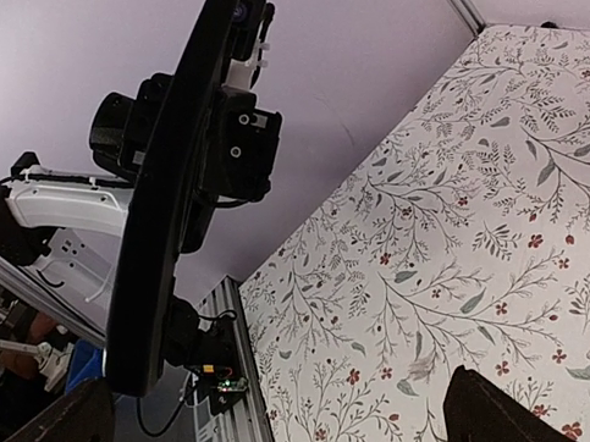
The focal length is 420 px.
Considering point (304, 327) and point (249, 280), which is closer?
point (304, 327)

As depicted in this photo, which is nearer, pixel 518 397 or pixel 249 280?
pixel 518 397

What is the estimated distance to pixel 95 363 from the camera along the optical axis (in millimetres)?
796

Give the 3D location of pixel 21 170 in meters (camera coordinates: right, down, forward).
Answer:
(-0.320, -0.055, 0.413)

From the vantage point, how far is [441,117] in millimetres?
630

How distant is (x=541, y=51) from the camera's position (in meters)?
0.52

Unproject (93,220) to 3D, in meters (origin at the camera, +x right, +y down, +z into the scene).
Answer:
(-0.205, 0.002, 0.392)

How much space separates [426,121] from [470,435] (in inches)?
25.08

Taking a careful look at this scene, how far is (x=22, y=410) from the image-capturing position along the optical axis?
8.694 feet

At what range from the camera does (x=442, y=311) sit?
0.42m

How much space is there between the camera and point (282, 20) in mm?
660

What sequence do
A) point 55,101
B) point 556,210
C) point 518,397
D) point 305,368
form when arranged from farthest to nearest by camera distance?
point 55,101
point 305,368
point 556,210
point 518,397

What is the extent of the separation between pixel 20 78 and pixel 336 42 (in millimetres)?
568

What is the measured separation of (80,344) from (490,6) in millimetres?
1205

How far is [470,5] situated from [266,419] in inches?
31.92

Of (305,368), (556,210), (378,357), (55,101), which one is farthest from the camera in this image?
(55,101)

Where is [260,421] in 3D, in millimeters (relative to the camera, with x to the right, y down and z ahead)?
(-43, 268, 512)

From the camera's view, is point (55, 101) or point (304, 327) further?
point (55, 101)

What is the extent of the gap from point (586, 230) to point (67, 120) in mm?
762

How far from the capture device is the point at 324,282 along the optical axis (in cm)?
60.7

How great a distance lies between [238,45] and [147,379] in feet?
0.74

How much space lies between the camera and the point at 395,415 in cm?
38.4

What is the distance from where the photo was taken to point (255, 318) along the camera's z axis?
0.68m
